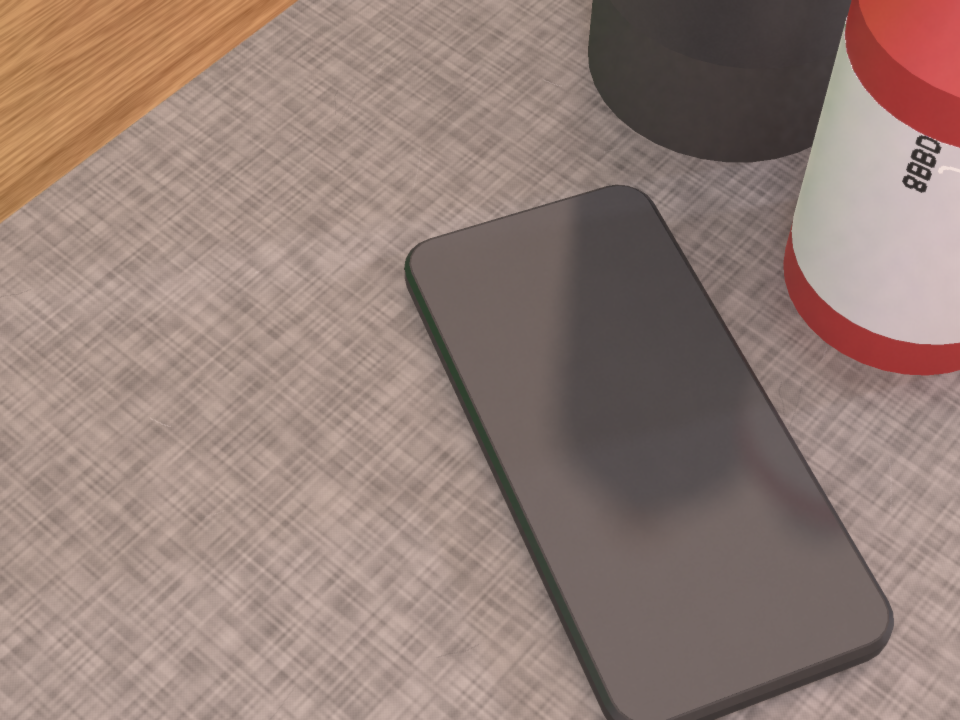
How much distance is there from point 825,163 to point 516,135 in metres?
0.113

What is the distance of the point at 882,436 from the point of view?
443mm

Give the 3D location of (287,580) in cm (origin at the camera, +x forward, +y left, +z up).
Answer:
(41.6, 4.9, -5.6)

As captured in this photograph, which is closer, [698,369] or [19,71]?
[698,369]

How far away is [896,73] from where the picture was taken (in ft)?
1.238

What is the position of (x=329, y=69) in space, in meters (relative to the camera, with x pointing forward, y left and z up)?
(0.518, 0.048, 0.092)

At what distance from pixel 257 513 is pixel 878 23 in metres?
0.197

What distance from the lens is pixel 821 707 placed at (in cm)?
39.8

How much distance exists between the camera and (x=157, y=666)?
15.81 inches

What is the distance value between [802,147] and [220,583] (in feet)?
0.727

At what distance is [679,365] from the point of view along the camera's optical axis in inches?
17.52

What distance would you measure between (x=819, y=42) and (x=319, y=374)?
0.169 metres

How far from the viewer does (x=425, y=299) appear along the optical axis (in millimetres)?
457

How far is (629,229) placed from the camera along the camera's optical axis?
0.472 metres

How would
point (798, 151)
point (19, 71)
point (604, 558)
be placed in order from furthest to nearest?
point (19, 71) → point (798, 151) → point (604, 558)

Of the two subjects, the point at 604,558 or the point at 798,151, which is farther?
the point at 798,151

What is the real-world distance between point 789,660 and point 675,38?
0.588 feet

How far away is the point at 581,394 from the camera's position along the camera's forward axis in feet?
1.441

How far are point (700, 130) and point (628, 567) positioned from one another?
0.483ft

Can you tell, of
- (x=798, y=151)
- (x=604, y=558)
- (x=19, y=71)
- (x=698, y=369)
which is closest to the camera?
(x=604, y=558)

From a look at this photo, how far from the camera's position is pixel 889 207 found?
0.406 metres

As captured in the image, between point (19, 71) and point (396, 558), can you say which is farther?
point (19, 71)

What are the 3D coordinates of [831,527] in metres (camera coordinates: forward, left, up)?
(0.417, -0.090, -0.043)
